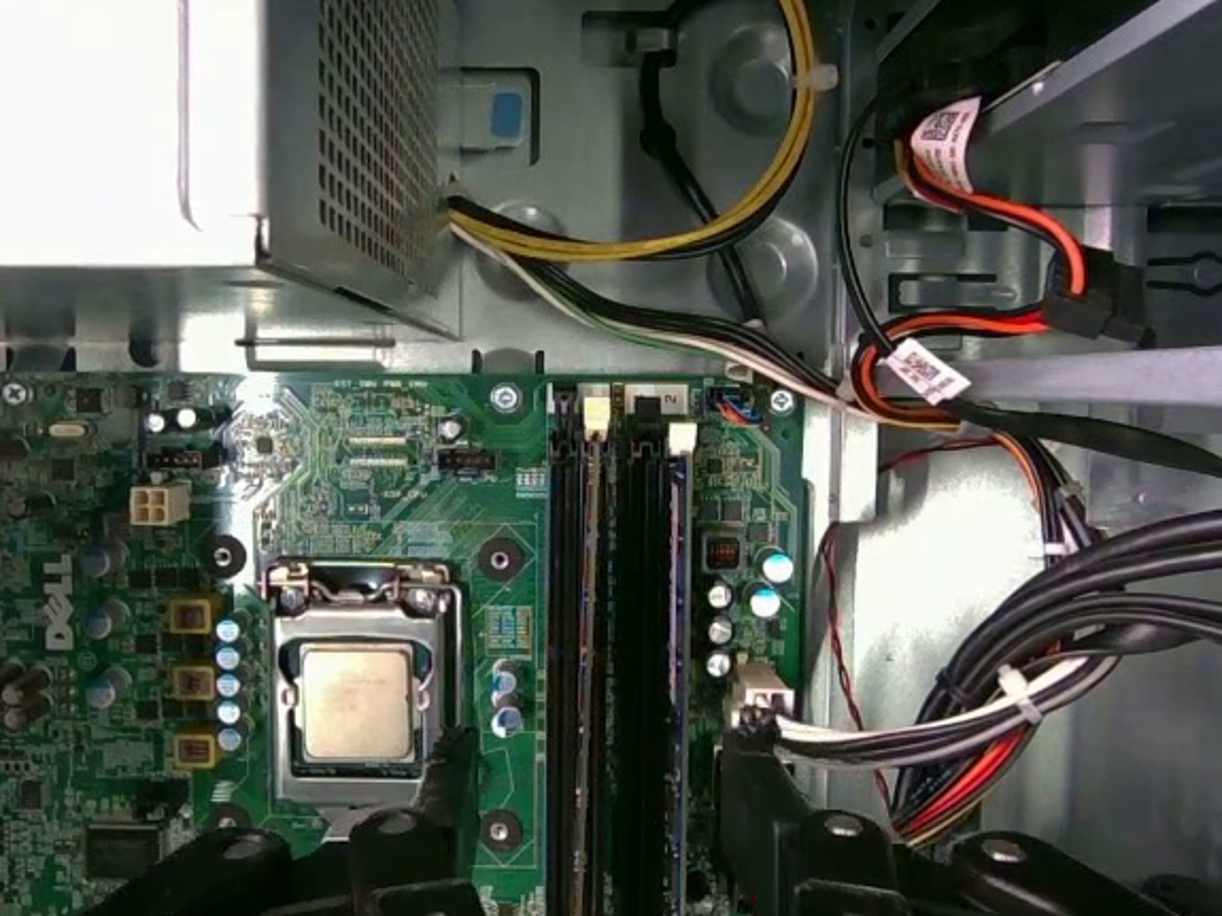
breadth of the square silver processor near (355, 696) ... 3cm
